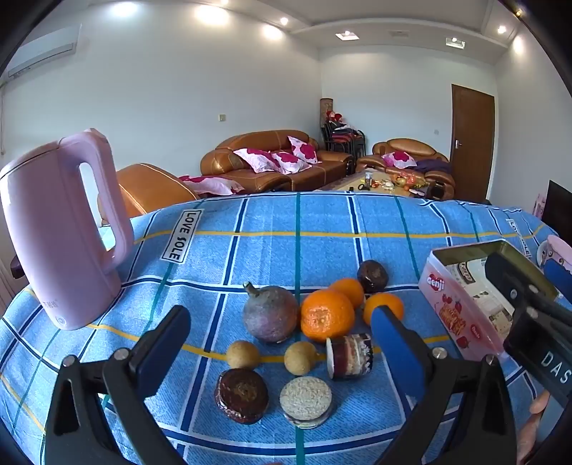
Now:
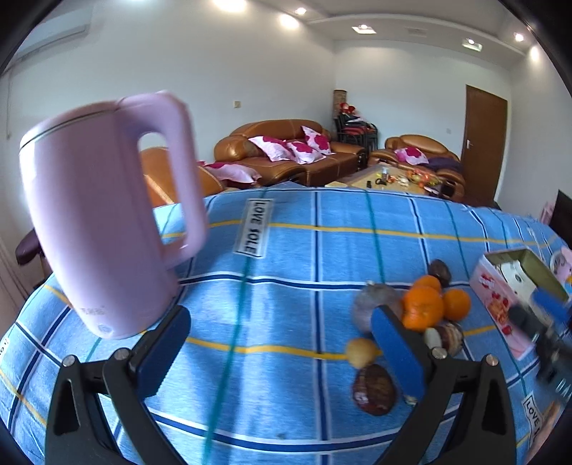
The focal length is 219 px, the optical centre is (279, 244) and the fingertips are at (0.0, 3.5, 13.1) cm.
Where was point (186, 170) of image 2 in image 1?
[108, 194]
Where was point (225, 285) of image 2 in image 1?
[147, 287]
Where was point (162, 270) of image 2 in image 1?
[101, 275]
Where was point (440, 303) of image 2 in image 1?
[345, 309]
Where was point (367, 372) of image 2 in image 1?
[225, 375]
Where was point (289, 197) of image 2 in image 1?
[220, 206]
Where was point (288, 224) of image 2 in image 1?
[211, 232]
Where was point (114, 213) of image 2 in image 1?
[60, 230]
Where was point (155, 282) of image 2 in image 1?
[97, 284]
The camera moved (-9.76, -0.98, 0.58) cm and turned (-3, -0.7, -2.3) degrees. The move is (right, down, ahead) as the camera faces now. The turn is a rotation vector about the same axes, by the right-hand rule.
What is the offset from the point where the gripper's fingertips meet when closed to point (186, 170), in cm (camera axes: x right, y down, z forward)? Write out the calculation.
Match in image 1: (108, 194)
Lens distortion: too large to triangulate
Estimated depth ~ 16.2 cm
Right of the camera ~ -7.7 cm
Down from the camera ~ -6.1 cm
Offset = (right, down, depth) - fingertips = (-7.7, -6.1, 16.2) - (0.0, 3.5, 13.1) = (-7.7, -9.6, 3.1) cm
Between the fingers? no
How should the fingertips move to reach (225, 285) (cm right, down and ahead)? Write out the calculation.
Match in image 1: (147, 287)
Lens distortion: too large to triangulate
Estimated depth ~ 22.2 cm
Right of the camera ~ -5.7 cm
Down from the camera ~ 4.3 cm
Offset = (right, down, depth) - fingertips = (-5.7, 4.3, 22.2) - (0.0, 3.5, 13.1) = (-5.7, 0.8, 9.1) cm
Between the fingers? no
